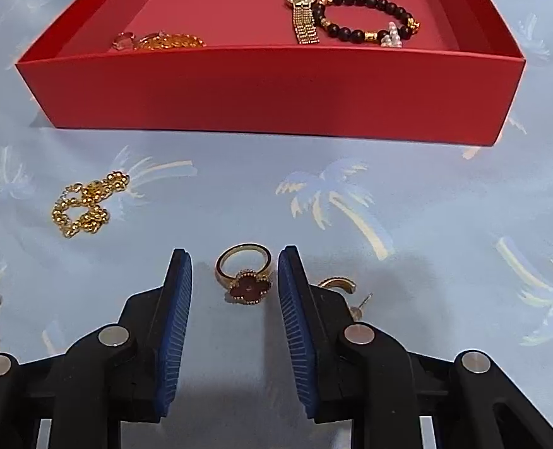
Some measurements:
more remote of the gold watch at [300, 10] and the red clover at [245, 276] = The gold watch
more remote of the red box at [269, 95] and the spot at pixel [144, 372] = The red box at [269, 95]
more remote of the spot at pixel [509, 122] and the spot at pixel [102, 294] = The spot at pixel [509, 122]
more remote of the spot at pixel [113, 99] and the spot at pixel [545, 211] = The spot at pixel [113, 99]
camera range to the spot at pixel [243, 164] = 17 centimetres
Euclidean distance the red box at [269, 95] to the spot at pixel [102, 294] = 11 centimetres
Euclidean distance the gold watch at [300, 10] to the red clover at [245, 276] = 18 centimetres
